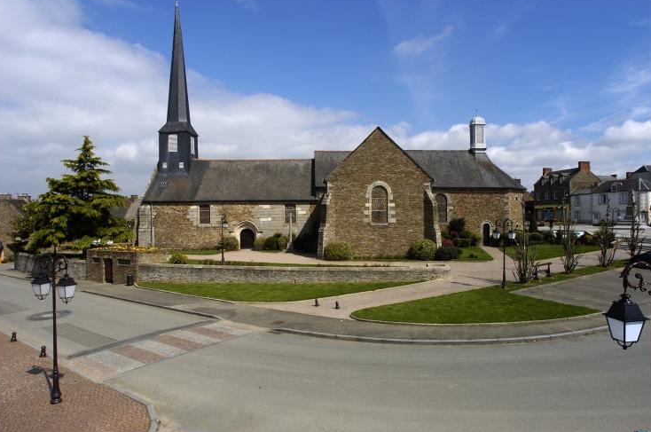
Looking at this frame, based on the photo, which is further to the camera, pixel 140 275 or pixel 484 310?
pixel 140 275

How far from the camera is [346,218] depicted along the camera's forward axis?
26.5 meters

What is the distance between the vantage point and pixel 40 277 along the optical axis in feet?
27.7

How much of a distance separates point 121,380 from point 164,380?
101 cm

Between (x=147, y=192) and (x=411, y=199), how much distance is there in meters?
21.2

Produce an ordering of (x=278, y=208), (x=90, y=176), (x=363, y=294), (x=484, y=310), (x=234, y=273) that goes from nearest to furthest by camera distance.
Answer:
(x=484, y=310)
(x=363, y=294)
(x=234, y=273)
(x=90, y=176)
(x=278, y=208)

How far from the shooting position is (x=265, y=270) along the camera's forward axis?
65.4 ft

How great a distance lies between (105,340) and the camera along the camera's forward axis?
12.1 metres

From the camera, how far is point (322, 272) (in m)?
19.7

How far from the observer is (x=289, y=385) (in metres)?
8.36

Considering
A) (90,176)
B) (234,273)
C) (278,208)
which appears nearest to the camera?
(234,273)

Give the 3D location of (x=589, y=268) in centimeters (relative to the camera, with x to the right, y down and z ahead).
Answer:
(1389, 276, 2093)

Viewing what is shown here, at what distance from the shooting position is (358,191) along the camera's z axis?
86.8 feet

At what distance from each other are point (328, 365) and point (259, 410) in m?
2.54

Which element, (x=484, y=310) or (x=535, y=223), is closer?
(x=484, y=310)

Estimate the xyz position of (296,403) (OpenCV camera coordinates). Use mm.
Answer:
(-542, 3527, 7530)

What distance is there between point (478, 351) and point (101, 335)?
36.6 ft

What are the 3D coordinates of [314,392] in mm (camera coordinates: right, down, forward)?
(-220, 3525, 7975)

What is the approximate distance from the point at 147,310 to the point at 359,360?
9.93 metres

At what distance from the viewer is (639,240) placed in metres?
24.1

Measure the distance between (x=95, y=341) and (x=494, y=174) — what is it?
102 feet

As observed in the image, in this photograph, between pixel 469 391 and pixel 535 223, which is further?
pixel 535 223

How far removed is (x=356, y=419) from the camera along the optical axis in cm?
685
